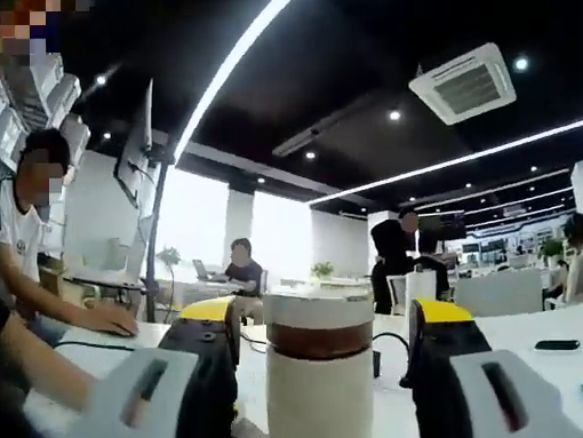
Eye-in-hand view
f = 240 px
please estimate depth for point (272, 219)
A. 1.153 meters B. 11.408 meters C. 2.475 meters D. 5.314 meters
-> D
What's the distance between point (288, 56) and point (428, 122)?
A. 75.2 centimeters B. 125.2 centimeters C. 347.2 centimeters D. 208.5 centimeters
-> D
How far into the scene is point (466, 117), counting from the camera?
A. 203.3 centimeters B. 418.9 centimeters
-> A
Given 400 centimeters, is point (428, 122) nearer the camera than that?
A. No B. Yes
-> B
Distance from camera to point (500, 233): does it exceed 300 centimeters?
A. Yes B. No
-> A
